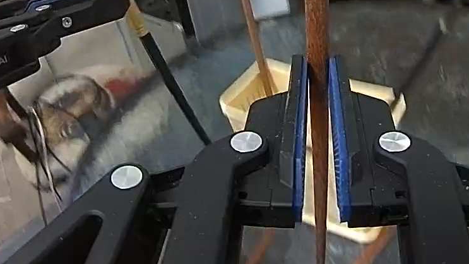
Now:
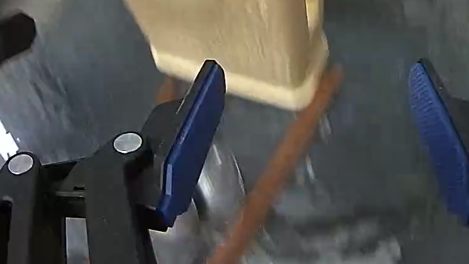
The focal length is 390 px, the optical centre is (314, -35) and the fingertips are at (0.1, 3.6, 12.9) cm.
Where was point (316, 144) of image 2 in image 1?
[376, 262]
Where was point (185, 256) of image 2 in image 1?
out of view
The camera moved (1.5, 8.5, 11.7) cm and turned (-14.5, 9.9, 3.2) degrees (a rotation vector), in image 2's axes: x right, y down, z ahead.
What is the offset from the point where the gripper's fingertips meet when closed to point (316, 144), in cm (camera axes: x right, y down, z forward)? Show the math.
In image 1: (376, 262)
Lens distortion: too large to triangulate
Depth ≈ 23.6 cm
Right of the camera ≈ 0.1 cm
Down from the camera ≈ 11.7 cm
Offset = (right, down, depth) − fingertips = (0.1, 11.7, 23.6) − (0.1, 3.6, 12.9) = (0.0, 8.1, 10.7) cm
Would the fingertips close on that exact spot? no
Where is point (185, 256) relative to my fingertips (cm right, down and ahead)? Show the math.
In image 1: out of view, so can't triangulate
Depth ≈ 17.4 cm
Right of the camera ≈ -7.7 cm
Down from the camera ≈ 17.3 cm
Offset = (right, down, depth) − fingertips = (-7.7, 17.3, 17.4) − (0.1, 3.6, 12.9) = (-7.8, 13.7, 4.5) cm
Would the fingertips close on that exact spot? no
